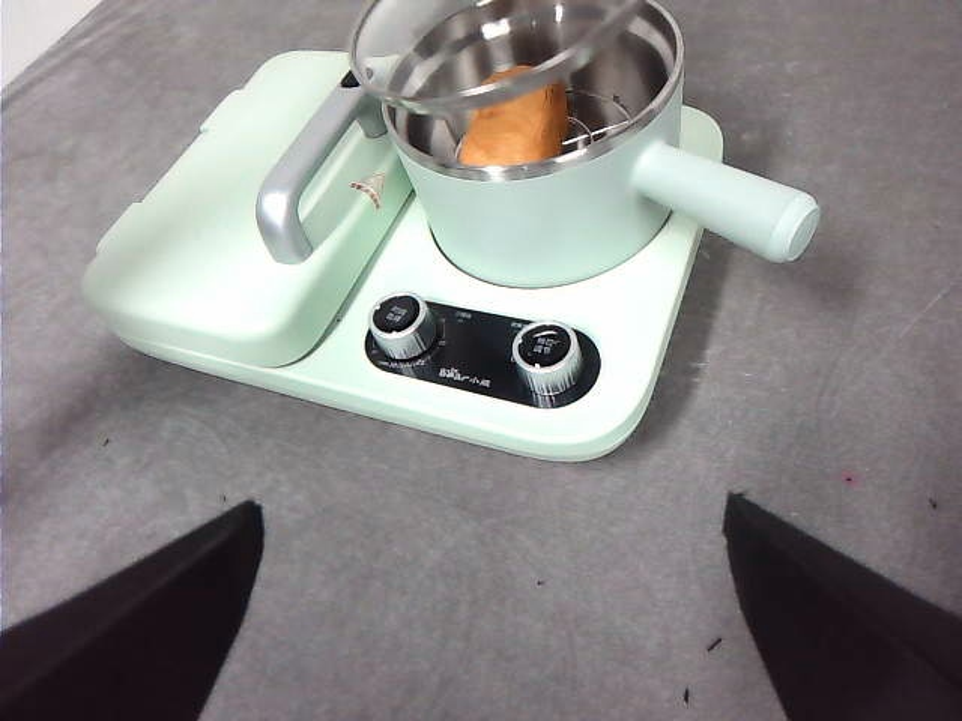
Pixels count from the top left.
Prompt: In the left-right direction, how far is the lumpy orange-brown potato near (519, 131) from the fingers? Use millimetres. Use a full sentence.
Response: Lining my fingers up with the lumpy orange-brown potato near (519, 131) takes a sideways move of 12 millimetres to the right.

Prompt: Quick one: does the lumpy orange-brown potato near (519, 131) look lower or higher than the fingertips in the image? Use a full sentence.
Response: In the image, the lumpy orange-brown potato near (519, 131) appears higher than the fingertips.

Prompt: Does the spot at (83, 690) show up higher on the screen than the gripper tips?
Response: No.

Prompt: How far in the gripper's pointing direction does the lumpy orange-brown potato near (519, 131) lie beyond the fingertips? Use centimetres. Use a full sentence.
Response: For the fingertips to be even with the lumpy orange-brown potato near (519, 131), the arm must advance 24.9 centimetres.

